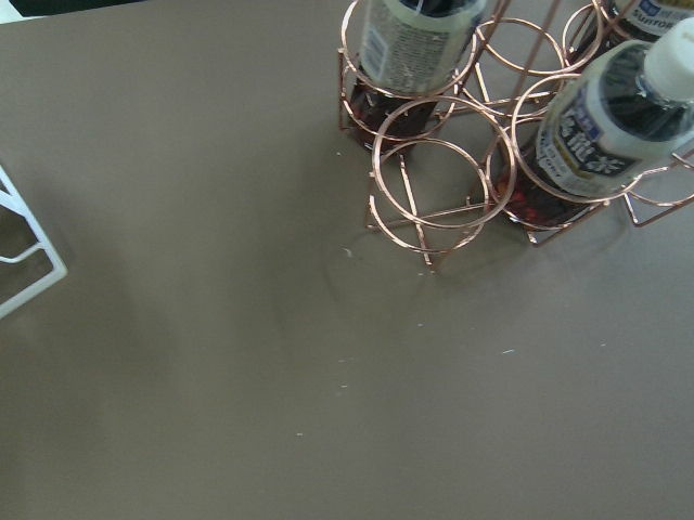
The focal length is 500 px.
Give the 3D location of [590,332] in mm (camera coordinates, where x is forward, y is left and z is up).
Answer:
(402, -194, -55)

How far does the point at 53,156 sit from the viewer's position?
427 millimetres

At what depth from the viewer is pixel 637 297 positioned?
409 millimetres

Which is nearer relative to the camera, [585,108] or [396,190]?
[585,108]

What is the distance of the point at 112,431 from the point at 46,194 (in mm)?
203

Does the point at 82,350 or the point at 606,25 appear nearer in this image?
the point at 606,25

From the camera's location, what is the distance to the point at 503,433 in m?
0.384

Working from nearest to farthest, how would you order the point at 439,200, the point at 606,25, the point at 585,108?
1. the point at 585,108
2. the point at 606,25
3. the point at 439,200

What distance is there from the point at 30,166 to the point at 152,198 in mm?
109

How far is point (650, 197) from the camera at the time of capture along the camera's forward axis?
428 millimetres

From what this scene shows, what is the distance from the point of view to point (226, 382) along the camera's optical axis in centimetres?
38.9

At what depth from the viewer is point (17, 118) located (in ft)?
1.424

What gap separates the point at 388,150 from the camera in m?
0.380

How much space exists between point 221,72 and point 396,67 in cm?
21.6

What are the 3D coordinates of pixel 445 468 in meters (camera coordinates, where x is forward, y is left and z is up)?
(0.377, -0.073, -0.154)

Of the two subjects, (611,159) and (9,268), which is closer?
(611,159)

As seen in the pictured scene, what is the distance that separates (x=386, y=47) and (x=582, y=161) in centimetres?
12.6

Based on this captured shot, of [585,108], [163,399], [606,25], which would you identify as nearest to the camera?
[585,108]

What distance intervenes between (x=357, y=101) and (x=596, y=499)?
0.345 m

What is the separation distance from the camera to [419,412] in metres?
0.386

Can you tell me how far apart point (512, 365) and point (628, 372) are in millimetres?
92

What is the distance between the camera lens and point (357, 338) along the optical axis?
0.398 metres

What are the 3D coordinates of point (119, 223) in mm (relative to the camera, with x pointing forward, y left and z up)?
(415, 187, 32)
